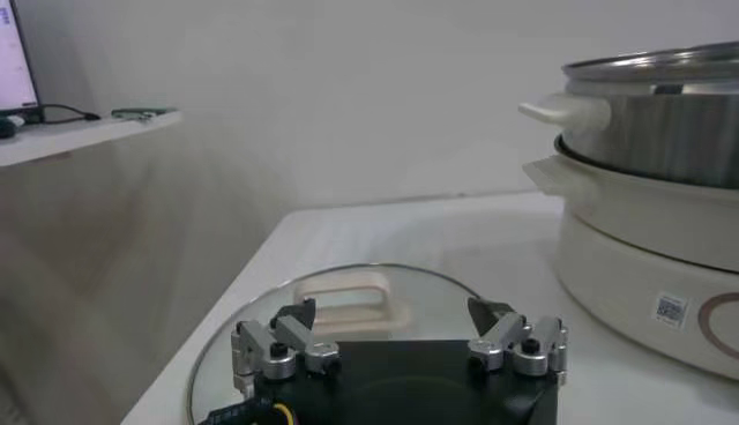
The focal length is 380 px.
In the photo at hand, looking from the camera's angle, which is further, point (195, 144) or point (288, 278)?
point (195, 144)

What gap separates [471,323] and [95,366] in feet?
3.27

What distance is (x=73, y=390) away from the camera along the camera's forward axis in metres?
0.96

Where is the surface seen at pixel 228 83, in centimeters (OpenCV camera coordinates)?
(-25.4, -23.1, 66.1)

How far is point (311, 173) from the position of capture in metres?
0.70

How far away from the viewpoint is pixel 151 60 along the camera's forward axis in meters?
0.66

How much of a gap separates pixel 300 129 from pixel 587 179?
49.5cm

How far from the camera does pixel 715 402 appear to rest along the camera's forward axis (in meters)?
0.26

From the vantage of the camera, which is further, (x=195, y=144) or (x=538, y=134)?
(x=195, y=144)

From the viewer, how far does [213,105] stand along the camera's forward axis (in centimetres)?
67.6

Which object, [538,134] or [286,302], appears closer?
[286,302]

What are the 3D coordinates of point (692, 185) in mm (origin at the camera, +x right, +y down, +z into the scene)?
(200, -19, 235)

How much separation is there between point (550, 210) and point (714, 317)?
34.9cm

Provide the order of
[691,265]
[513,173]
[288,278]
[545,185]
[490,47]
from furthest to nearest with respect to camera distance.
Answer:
[513,173], [490,47], [288,278], [545,185], [691,265]

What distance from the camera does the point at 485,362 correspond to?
0.502 feet

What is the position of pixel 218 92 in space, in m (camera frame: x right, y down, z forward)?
(-0.273, -0.217, 0.667)

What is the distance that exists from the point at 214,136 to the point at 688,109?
2.222ft

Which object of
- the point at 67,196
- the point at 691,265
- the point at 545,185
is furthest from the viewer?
the point at 67,196

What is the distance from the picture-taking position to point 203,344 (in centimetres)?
36.7

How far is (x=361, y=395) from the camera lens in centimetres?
14.1

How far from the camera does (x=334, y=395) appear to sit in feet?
0.47

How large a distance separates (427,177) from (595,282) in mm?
394

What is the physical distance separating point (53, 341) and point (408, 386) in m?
1.12
